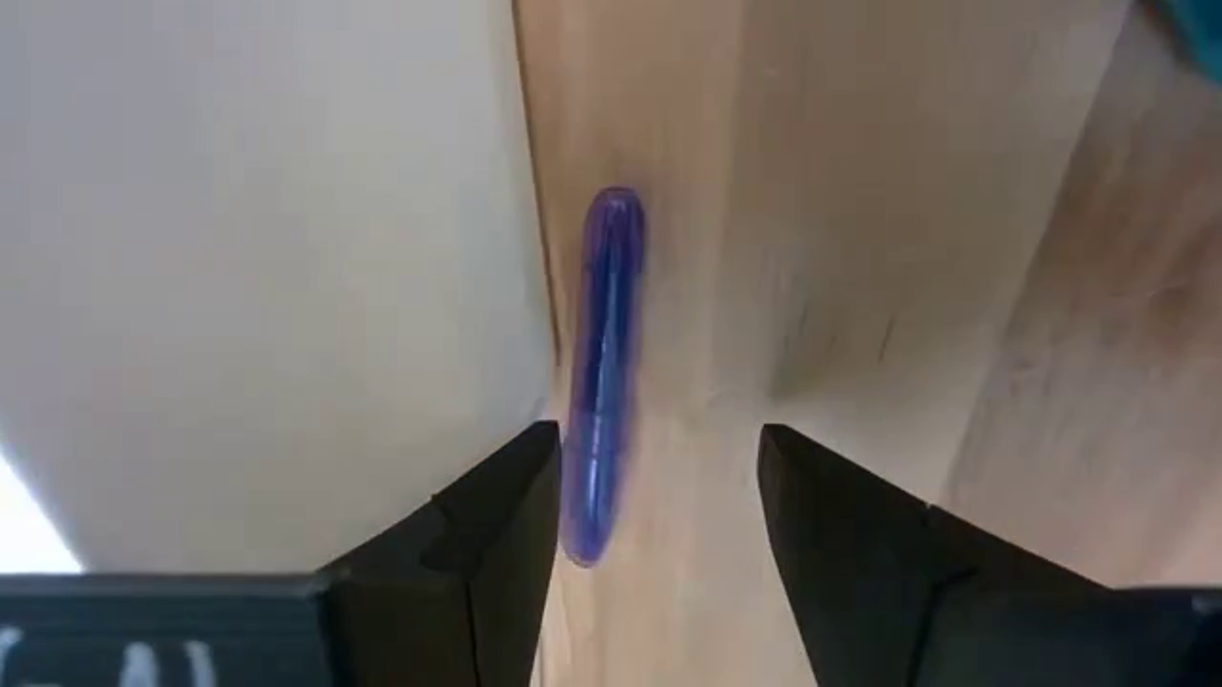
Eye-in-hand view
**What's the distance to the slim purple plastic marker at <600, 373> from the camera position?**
About 12.1 centimeters from the camera.

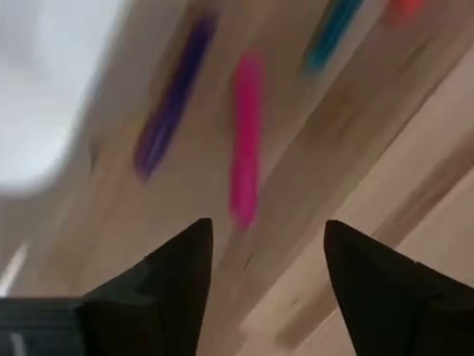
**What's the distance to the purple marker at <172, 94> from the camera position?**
About 16.5 centimeters from the camera.

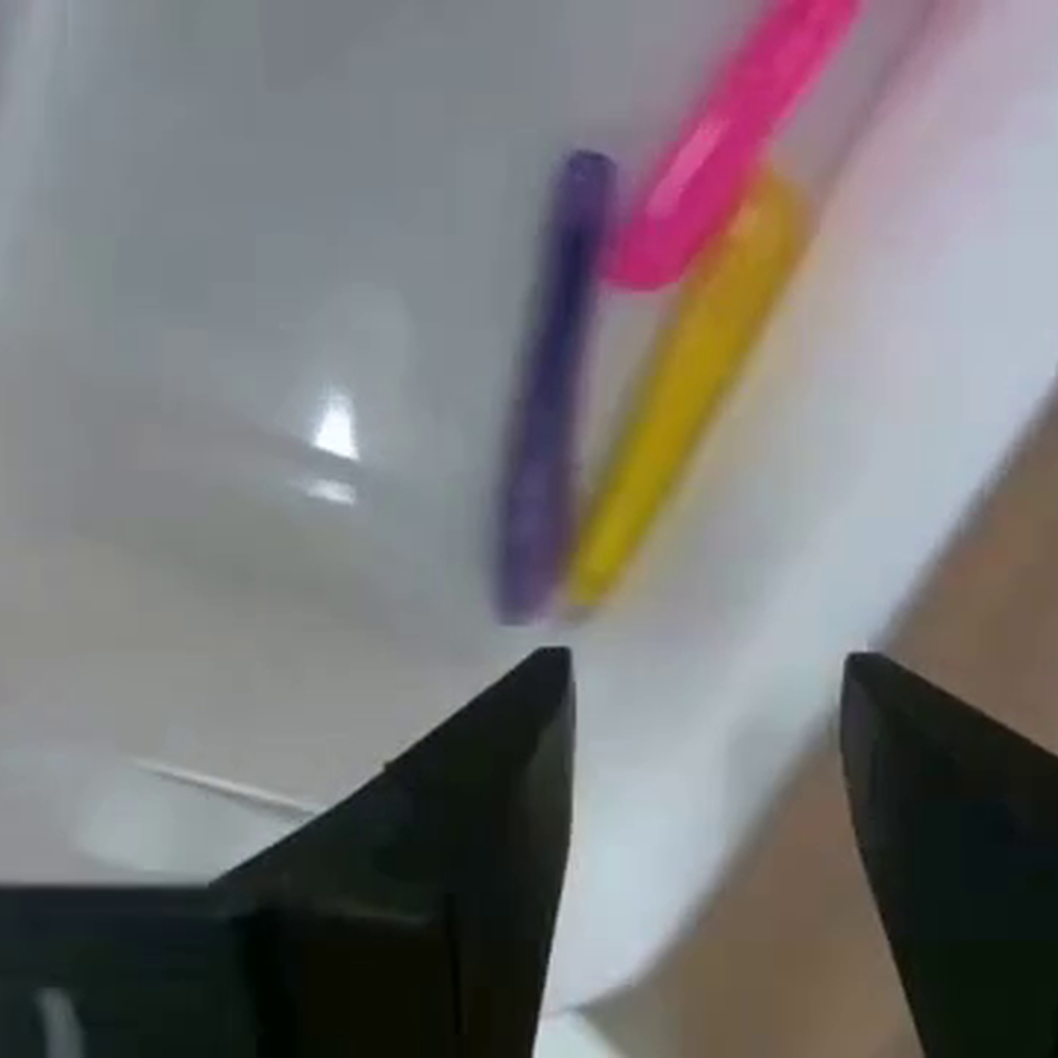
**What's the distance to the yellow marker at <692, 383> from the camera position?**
About 18.0 centimeters from the camera.

